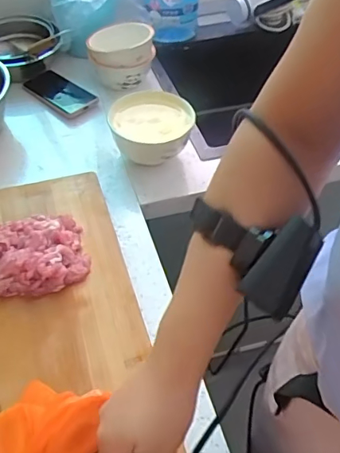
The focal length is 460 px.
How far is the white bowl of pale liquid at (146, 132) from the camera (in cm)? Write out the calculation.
Endpoints: (107, 121), (195, 121)
Real span ≈ 14.7 cm
Span in the image = 195 - 107 = 88 px
Distance from the camera = focal length × real span / span in the image = 460 × 14.7 / 88 = 76.8 cm
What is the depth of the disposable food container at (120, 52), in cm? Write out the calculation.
Endpoints: (87, 53), (155, 53)
Real span ≈ 13.3 cm
Span in the image = 155 - 87 = 68 px
Distance from the camera = focal length × real span / span in the image = 460 × 13.3 / 68 = 90.0 cm
